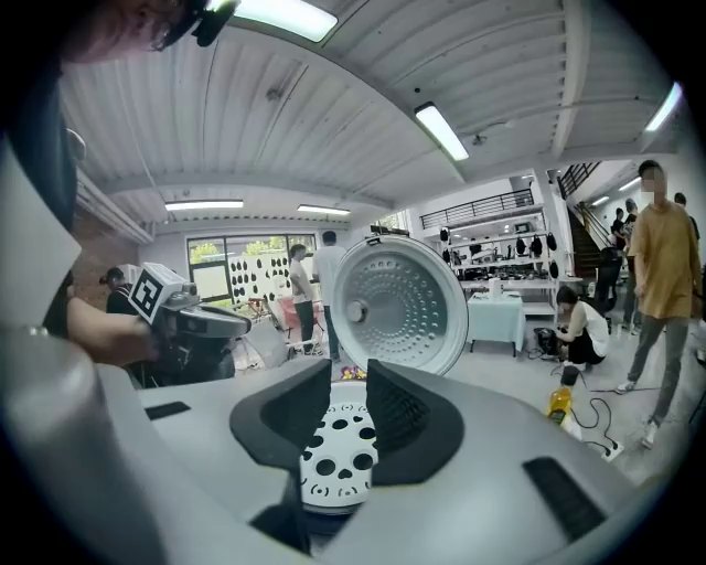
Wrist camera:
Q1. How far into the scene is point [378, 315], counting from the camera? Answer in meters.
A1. 0.31 meters

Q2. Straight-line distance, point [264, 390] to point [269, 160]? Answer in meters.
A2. 2.68 meters

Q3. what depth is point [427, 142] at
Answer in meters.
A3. 1.68 meters

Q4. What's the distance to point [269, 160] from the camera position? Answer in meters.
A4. 1.86 meters

